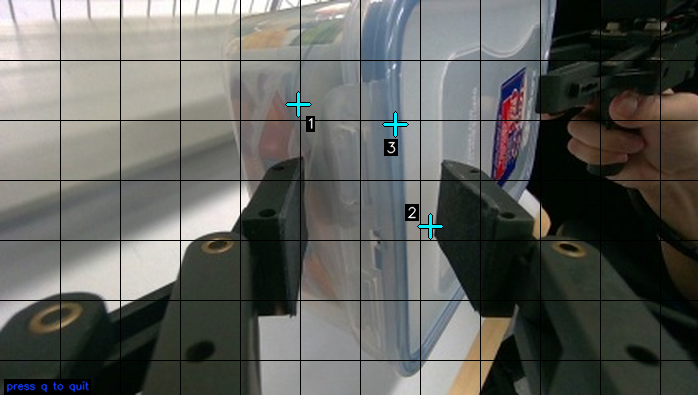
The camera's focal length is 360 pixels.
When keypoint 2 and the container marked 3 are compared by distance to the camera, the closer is the container marked 3.
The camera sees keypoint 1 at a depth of 4.6in.
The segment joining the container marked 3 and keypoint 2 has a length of 2.4in.
